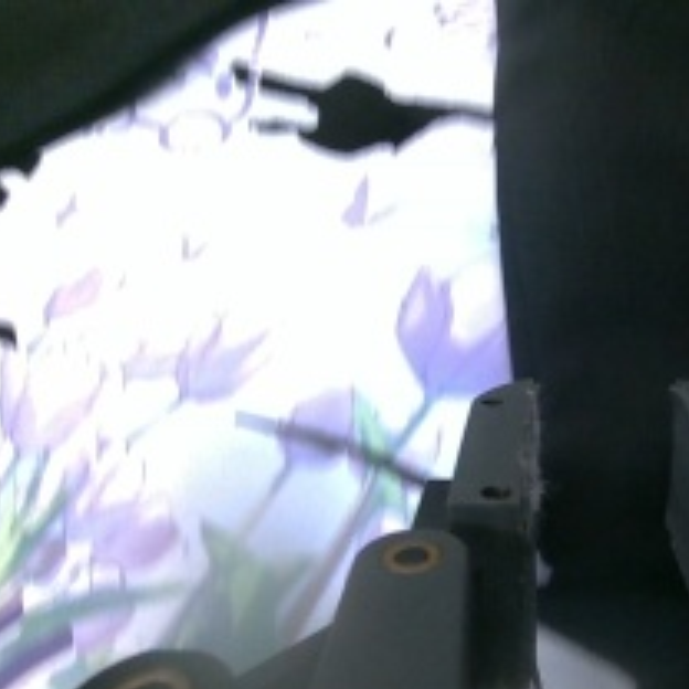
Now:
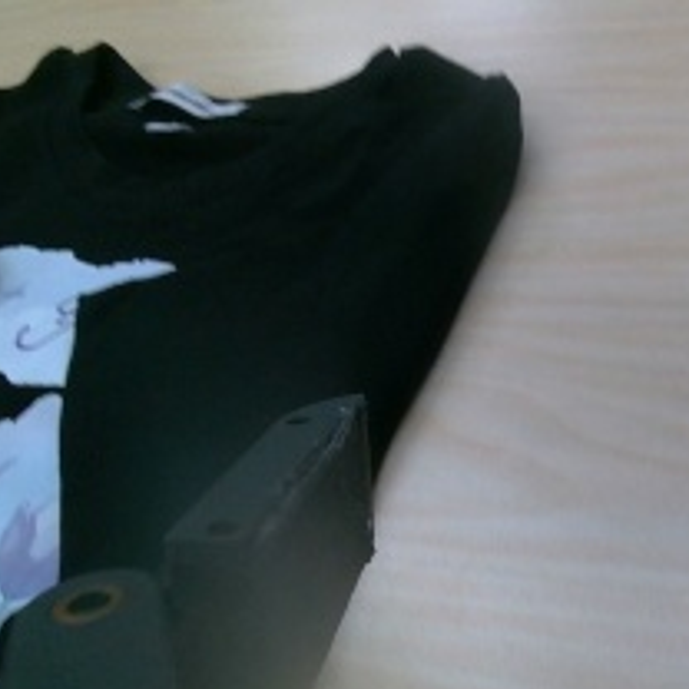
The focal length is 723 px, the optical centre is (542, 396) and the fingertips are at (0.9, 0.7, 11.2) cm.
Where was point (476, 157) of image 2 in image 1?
out of view
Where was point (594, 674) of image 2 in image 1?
out of view
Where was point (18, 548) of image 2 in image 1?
[428, 325]
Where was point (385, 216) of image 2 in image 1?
out of view
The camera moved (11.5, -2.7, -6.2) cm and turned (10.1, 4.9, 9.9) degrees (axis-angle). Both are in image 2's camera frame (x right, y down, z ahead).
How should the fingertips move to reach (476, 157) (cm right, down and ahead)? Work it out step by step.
Match in image 1: out of view, so can't triangulate
Estimated depth: about 24.0 cm
Right of the camera = (x - centre x) * depth / focal length = (476 - 542) * 24.0 / 723 = -2.2 cm
Down from the camera = (y - centre y) * depth / focal length = (157 - 396) * 24.0 / 723 = -7.9 cm
Offset = (right, down, depth) - fingertips = (-2.2, -7.9, 24.0) - (0.9, 0.7, 11.2) = (-3.1, -8.6, 12.8) cm
Is that point where the fingertips would close? no
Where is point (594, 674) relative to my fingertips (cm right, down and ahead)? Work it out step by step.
Match in image 1: out of view, so can't triangulate
Estimated depth: about 15.8 cm
Right of the camera = (x - centre x) * depth / focal length = (594 - 542) * 15.8 / 723 = 1.1 cm
Down from the camera = (y - centre y) * depth / focal length = (674 - 396) * 15.8 / 723 = 6.1 cm
Offset = (right, down, depth) - fingertips = (1.1, 6.1, 15.8) - (0.9, 0.7, 11.2) = (0.2, 5.4, 4.6) cm
Is that point where the fingertips would close? no
